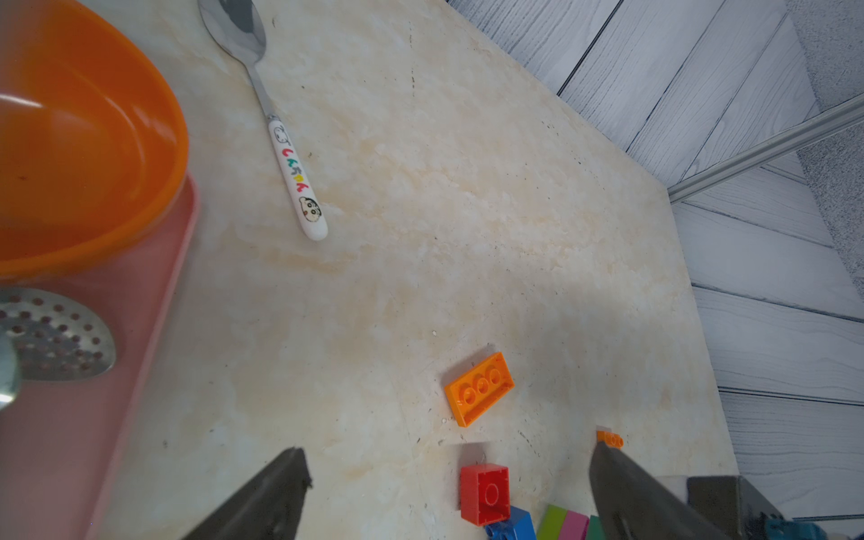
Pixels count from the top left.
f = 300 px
In an unmirrored copy of the camera image, which side of the green brick near (553, 520) would the spoon near (232, 21) appear on: left or right?

left

If a spotlight crossed the photo starting at the right edge, would it light the spoon near (232, 21) after or before lighting the centre?

after

To remove the part of the orange bowl near (94, 139) from the shot by discarding one half, left or right, which half goes?

left

